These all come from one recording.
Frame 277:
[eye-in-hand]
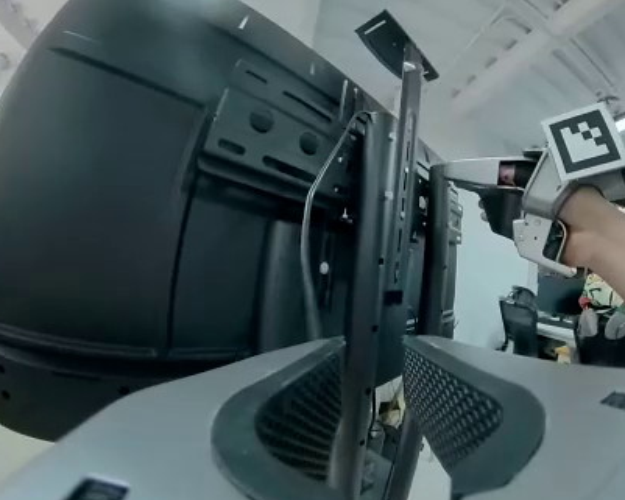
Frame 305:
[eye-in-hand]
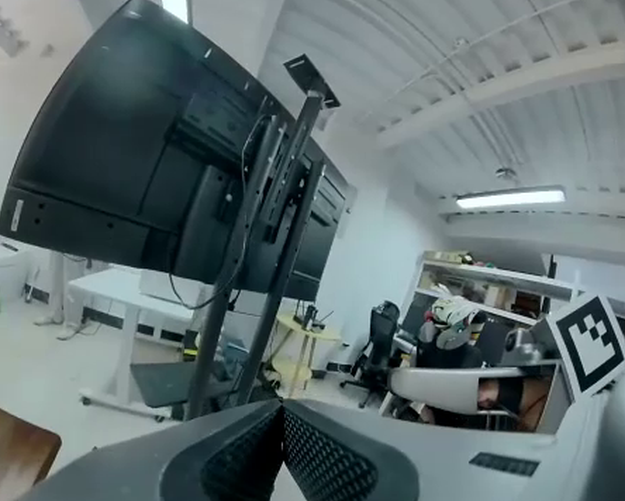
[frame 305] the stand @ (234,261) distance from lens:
508 mm.
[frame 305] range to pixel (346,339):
2561 mm.
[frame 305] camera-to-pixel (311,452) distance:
66 mm.
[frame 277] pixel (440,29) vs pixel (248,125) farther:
Pixel (440,29).
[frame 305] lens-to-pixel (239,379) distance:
641 mm.
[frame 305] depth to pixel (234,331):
1463 mm.
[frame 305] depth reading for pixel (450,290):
3043 mm.
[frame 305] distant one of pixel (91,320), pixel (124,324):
Pixel (91,320).
